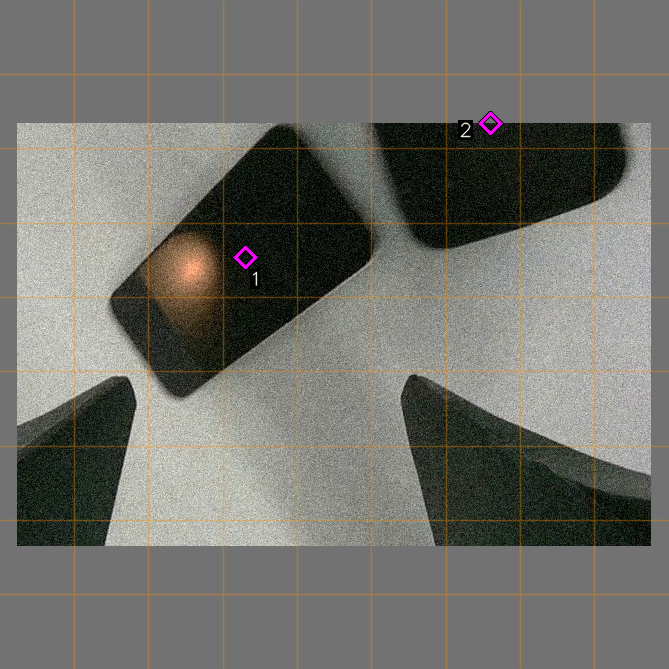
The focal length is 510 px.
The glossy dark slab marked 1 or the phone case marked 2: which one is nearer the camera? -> The phone case
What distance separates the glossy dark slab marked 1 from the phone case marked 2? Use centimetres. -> 11 centimetres
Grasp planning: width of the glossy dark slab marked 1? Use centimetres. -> 7 centimetres
